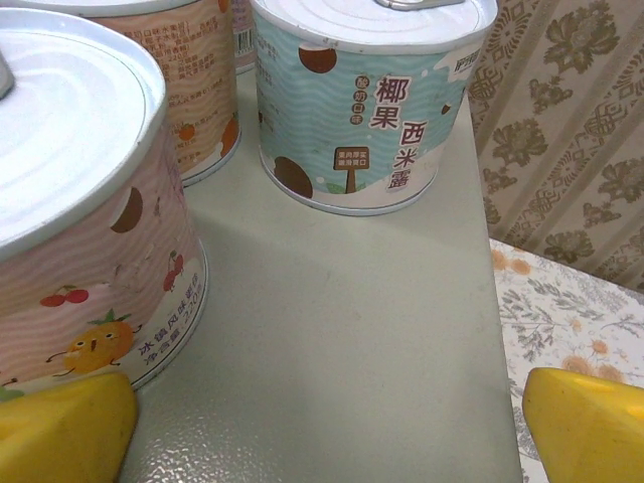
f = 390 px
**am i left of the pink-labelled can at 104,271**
No

